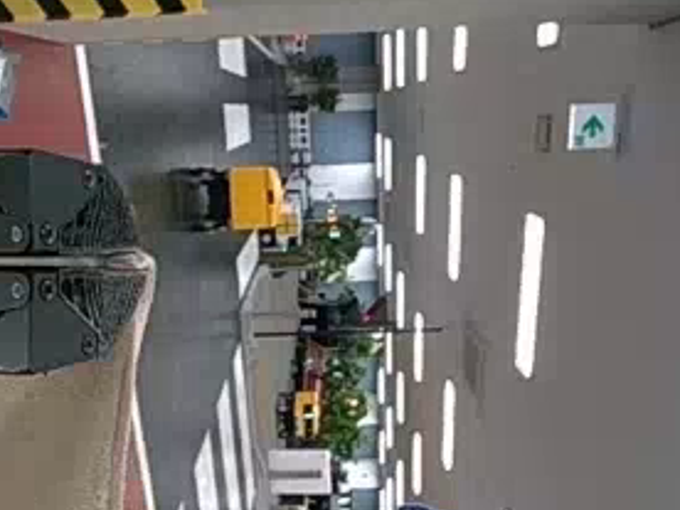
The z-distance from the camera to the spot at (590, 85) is 3067 millimetres.
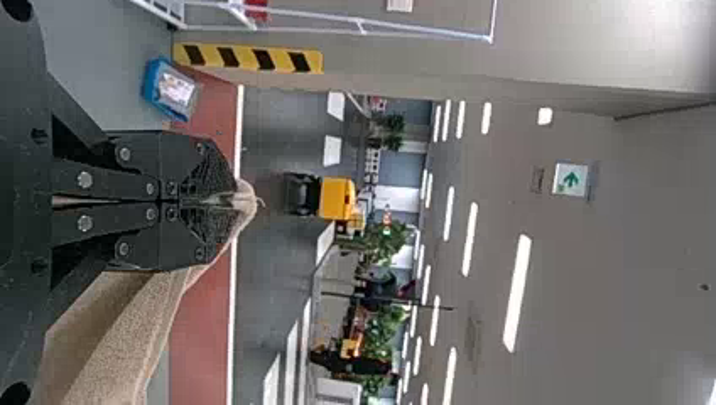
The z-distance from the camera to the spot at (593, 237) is 2590 millimetres.
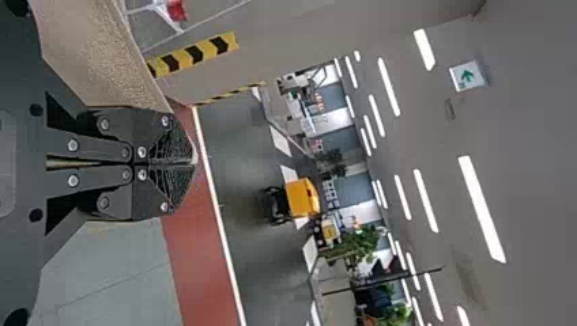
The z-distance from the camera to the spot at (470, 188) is 3512 millimetres.
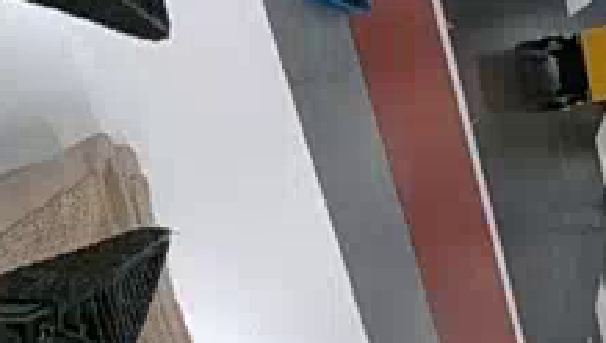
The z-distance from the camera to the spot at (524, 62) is 4083 millimetres.
